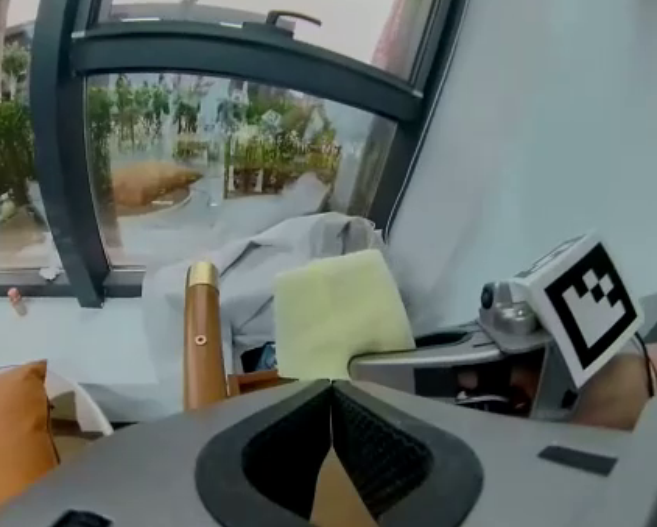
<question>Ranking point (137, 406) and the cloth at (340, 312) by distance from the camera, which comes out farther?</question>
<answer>point (137, 406)</answer>
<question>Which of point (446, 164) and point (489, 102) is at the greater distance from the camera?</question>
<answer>point (446, 164)</answer>
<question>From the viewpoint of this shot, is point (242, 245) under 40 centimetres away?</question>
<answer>no</answer>
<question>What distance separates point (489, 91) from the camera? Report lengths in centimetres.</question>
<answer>about 40.8 centimetres</answer>
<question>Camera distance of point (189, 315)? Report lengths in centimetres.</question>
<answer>about 15.7 centimetres</answer>
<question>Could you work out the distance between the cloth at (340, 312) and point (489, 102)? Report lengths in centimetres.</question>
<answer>about 59.6 centimetres</answer>
